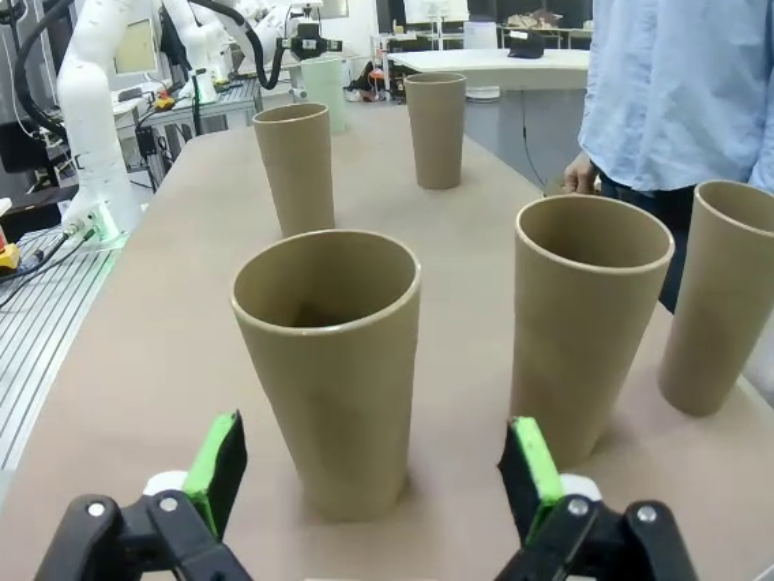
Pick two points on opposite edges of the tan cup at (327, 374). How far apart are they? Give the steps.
Real size: about 7.4 cm
Edge pixels: (257, 369), (412, 380)
Size in the image = sqrt((412 - 257)^2 + (380 - 369)^2) = 155 px
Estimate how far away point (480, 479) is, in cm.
29.5
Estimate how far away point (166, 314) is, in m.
0.502
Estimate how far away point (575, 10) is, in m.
5.355
